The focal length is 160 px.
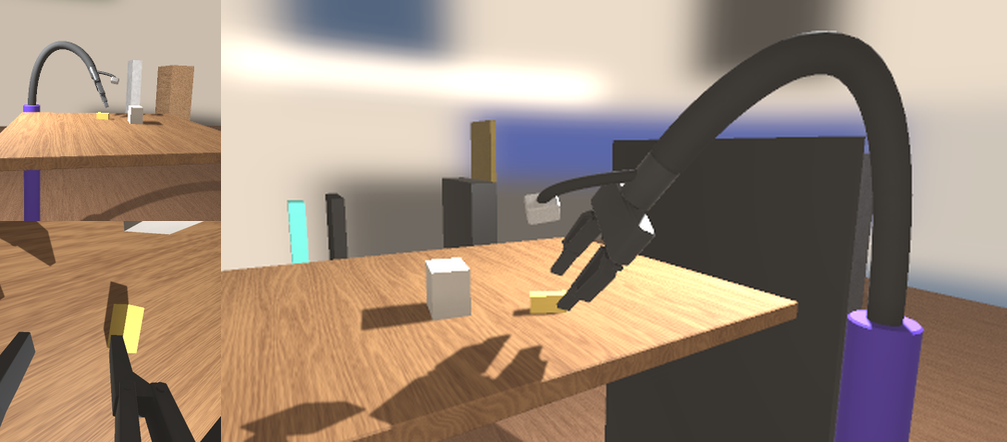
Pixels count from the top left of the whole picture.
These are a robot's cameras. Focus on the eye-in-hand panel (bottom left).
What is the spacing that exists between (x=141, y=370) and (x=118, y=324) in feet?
0.32

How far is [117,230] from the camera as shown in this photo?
0.18 meters

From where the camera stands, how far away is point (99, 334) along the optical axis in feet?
0.63

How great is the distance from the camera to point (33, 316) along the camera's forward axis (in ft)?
0.48

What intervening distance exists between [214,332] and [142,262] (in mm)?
251

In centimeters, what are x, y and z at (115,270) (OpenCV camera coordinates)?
(0.5, -7.1, 19.0)

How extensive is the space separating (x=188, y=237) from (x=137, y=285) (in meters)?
0.13

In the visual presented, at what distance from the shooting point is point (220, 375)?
16.51 inches

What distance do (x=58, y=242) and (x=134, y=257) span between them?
0.10 m

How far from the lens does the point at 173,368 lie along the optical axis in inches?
11.61

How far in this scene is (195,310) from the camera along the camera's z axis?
30.6cm

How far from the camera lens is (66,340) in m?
0.17

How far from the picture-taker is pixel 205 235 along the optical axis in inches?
11.20

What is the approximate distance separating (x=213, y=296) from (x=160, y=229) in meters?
0.20

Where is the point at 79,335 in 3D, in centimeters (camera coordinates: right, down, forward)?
(-3.4, 0.4, 17.6)

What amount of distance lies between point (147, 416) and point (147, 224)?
18.7cm

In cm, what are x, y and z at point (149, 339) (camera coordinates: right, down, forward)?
(5.7, 1.2, 24.5)

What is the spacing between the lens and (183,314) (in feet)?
0.94
